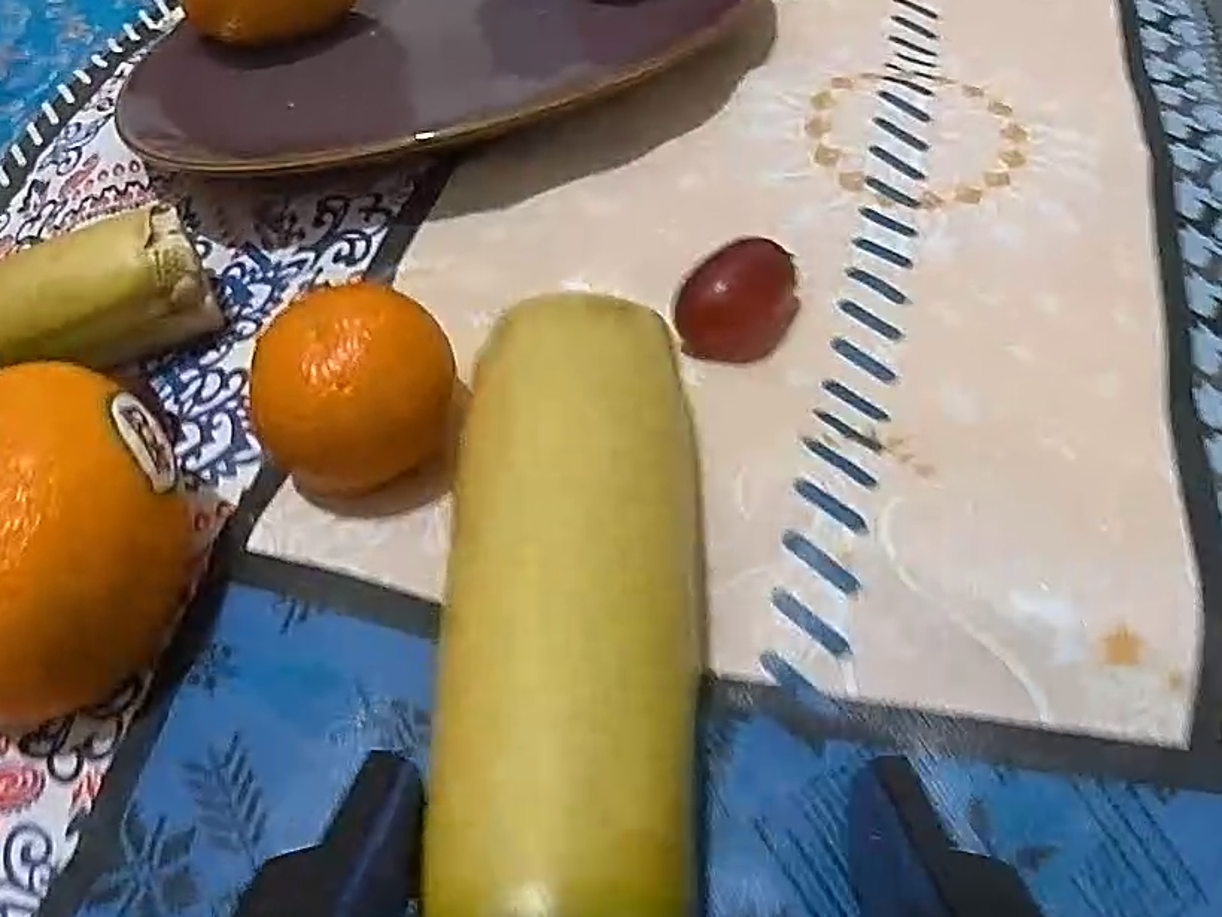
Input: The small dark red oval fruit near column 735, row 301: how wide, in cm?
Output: 2.3 cm or so.
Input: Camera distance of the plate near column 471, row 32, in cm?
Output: The plate near column 471, row 32 sits about 23.9 cm away.
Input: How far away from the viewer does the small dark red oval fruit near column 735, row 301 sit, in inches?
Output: It's about 6.6 in away.
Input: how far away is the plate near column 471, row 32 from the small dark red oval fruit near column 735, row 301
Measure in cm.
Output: Estimated: 14.4 cm.
